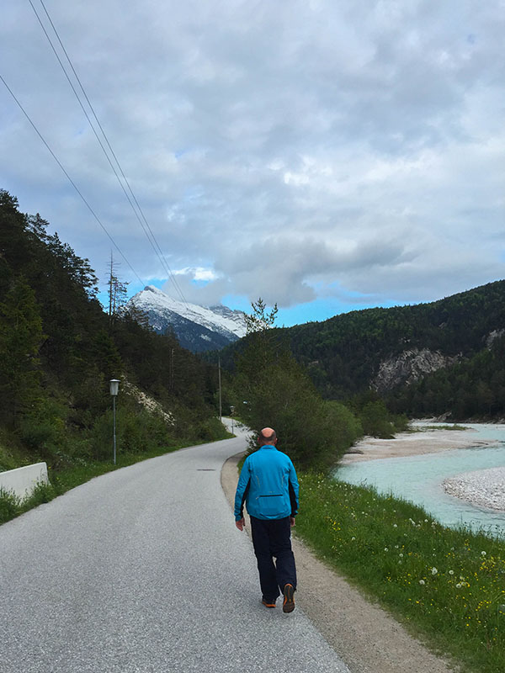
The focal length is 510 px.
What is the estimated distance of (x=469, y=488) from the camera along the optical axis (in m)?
26.4

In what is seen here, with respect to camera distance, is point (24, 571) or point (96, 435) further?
point (96, 435)

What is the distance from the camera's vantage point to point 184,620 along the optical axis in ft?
16.6

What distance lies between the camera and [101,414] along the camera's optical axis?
35062mm

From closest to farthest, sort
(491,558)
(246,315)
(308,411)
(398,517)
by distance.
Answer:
(491,558) < (398,517) < (308,411) < (246,315)

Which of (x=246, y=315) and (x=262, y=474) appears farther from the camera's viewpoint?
(x=246, y=315)

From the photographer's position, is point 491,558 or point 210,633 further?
point 491,558

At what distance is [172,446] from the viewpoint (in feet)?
142

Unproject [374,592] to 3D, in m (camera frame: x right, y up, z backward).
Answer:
(1.49, -3.13, -6.24)

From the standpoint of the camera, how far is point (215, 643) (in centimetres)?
447

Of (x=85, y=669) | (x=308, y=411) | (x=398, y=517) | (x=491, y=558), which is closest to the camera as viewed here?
(x=85, y=669)

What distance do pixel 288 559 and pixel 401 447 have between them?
5614 cm

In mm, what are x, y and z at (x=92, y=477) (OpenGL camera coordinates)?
(-6157, -5413, -19641)

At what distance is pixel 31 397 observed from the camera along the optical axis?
2288cm

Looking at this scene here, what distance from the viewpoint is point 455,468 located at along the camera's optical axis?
36.8 metres

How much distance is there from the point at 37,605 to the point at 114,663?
184 centimetres

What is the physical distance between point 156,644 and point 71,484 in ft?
43.8

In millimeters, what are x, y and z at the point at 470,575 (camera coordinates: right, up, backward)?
(2952, -3237, -6914)

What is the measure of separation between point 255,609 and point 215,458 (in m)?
26.1

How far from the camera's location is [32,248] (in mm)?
40844

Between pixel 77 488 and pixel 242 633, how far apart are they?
42.2ft

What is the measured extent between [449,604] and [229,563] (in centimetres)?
306

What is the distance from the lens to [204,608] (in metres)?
5.39
